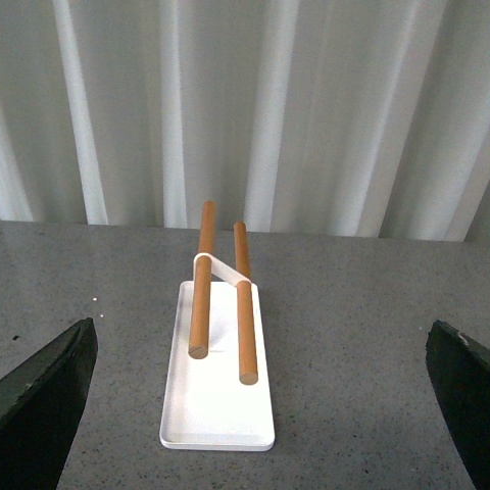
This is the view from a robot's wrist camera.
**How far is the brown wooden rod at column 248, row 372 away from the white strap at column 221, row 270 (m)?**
0.134 m

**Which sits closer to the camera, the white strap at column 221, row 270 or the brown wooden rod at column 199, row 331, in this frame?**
the brown wooden rod

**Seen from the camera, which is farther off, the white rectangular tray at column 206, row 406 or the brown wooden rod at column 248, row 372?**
the white rectangular tray

